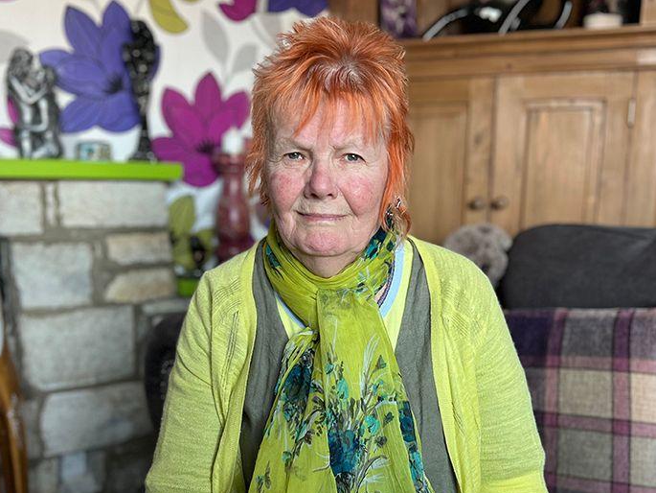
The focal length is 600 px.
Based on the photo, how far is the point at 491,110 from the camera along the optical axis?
2173 mm

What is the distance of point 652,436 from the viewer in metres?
1.04

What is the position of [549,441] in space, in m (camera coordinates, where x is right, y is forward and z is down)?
(0.40, 1.10, 0.36)

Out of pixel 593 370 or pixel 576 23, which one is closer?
pixel 593 370

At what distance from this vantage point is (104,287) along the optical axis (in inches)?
73.2

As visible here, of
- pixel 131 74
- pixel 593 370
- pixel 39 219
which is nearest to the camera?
pixel 593 370

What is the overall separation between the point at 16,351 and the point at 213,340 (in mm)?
1121

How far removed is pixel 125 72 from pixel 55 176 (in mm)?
536

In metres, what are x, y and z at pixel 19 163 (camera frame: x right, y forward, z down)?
(-0.86, 1.65, -0.23)

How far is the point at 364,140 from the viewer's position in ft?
2.65

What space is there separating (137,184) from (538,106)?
140cm

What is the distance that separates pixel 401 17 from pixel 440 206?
0.80 meters

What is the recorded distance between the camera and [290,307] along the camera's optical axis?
912 mm

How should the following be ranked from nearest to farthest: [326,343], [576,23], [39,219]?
[326,343]
[39,219]
[576,23]

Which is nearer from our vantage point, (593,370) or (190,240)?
(593,370)

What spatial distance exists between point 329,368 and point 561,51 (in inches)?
65.9

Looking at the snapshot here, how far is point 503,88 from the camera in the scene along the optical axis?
2.14 meters

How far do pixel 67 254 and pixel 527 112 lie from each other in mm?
1604

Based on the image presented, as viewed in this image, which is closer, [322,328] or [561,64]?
[322,328]

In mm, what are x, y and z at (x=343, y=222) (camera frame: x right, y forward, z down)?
(21, 828, -34)

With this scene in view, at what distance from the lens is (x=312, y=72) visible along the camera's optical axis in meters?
0.80

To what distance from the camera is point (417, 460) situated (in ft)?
2.73

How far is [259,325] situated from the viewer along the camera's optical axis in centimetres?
91
